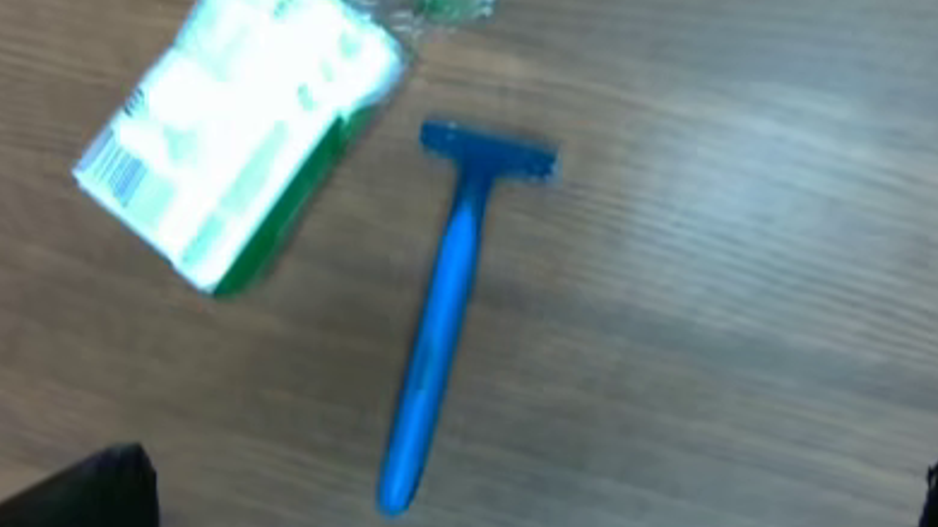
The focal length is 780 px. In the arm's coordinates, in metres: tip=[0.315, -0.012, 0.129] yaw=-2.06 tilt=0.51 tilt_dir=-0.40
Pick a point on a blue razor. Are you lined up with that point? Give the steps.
Blue razor: pixel (491, 157)
Spot straight below the gripper: (566, 347)
Error right in the image: about -0.021 m
Error up in the image: about 0.054 m
Image right, in the arm's axes = (cos(yaw), sin(yaw)) = (cos(-2.06), sin(-2.06)) = (-0.470, -0.883)
Image up, in the arm's axes = (-sin(yaw), cos(yaw)) = (0.883, -0.470)
Move = error right * image right + error up * image up = -0.021 * (-0.470, -0.883) + 0.054 * (0.883, -0.470) = (0.058, -0.007) m
New position = tip + move = (0.315, -0.012) + (0.058, -0.007) = (0.373, -0.019) m
Distance to move = sqrt(0.058^2 + (-0.007)^2) = 0.058 m
Lined up (within 0.02 m)? 0.058 >= 0.02, so no
